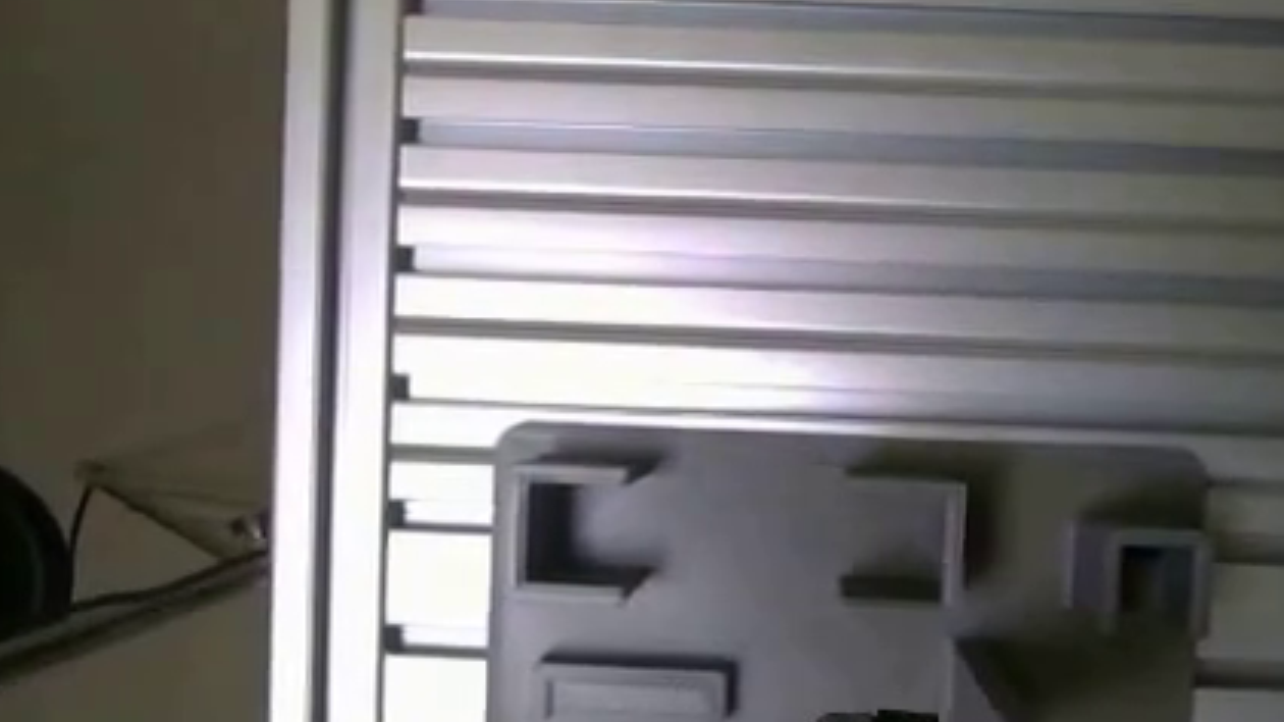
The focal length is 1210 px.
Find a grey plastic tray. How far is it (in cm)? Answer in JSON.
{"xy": [707, 591], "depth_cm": 36.9}
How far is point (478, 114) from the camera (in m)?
0.374
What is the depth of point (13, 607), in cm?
115.8
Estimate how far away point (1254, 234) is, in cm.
36.8
